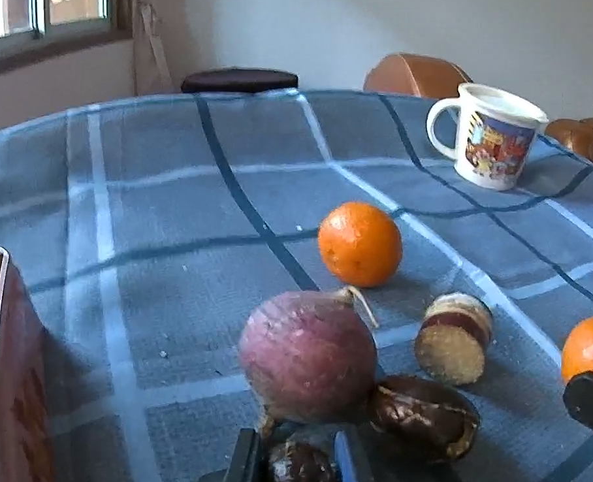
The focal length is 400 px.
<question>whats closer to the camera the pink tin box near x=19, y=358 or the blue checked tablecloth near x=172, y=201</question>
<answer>the pink tin box</answer>
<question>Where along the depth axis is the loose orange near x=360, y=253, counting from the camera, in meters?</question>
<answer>0.204 metres</answer>
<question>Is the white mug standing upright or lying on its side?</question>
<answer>Standing upright</answer>
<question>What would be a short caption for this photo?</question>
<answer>Produce and a mug on a checked tablecloth</answer>
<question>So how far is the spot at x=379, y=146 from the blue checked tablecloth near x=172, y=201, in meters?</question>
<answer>0.230 metres</answer>
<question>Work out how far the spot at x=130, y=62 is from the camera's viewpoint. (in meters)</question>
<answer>2.066 metres</answer>
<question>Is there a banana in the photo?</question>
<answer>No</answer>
